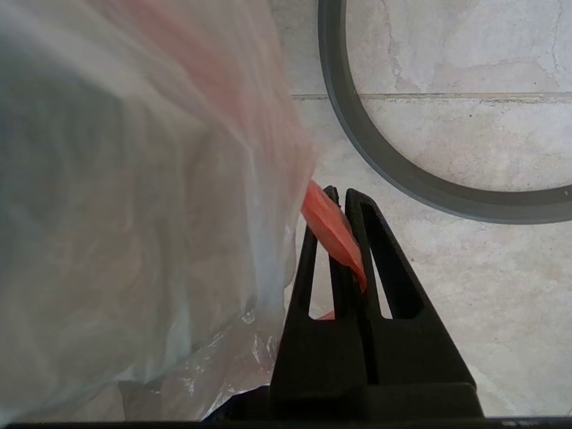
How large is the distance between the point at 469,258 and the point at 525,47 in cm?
16.7

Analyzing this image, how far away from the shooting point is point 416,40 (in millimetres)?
219

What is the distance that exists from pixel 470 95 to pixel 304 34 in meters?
0.109

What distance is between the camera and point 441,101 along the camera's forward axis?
0.237m

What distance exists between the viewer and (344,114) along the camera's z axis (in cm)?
25.1

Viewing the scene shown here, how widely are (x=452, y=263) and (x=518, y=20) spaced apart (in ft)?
0.618

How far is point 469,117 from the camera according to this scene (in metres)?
0.239

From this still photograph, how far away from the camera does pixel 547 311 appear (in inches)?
12.90

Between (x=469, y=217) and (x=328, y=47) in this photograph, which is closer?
(x=328, y=47)

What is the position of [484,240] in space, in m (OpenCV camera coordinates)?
(0.157, 0.021, 0.296)

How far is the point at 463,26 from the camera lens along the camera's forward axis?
8.21 inches

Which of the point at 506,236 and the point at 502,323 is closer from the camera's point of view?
the point at 506,236

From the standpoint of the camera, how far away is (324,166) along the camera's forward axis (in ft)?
0.942

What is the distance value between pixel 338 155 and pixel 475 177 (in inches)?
3.88

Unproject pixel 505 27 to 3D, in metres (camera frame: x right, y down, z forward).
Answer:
(0.121, -0.103, 0.204)

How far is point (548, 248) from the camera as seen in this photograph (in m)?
0.287

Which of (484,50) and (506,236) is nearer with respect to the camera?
(484,50)
